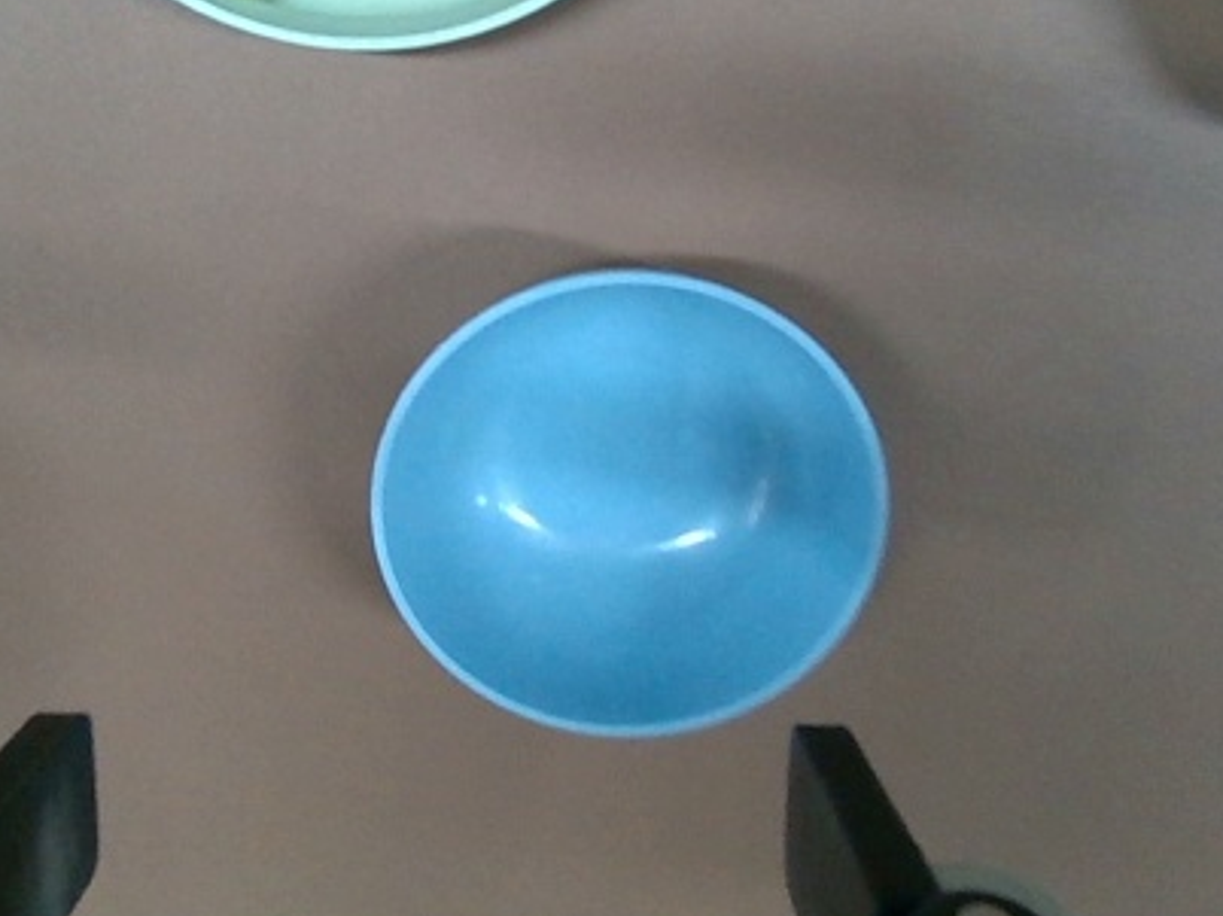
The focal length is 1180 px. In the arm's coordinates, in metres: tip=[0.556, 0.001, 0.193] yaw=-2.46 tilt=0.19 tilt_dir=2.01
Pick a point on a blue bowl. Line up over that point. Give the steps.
Blue bowl: at (634, 473)
Where the gripper would land: (511, 381)
Offset right in the image ≈ 0.037 m
Offset up in the image ≈ -0.032 m
Image right, in the arm's axes = (cos(yaw), sin(yaw)) = (cos(-2.46), sin(-2.46)) = (-0.777, -0.630)
Image up, in the arm's axes = (-sin(yaw), cos(yaw)) = (0.630, -0.777)
Move = offset right * image right + offset up * image up = 0.037 * (-0.777, -0.630) + (-0.032) * (0.630, -0.777) = (-0.049, 0.002) m
Goal = tip + move = (0.556, 0.001) + (-0.049, 0.002) = (0.507, 0.003) m
Distance to move = sqrt((-0.049)^2 + 0.002^2) = 0.049 m
Lined up to begin with (within 0.02 m)? 0.049 >= 0.02, so no
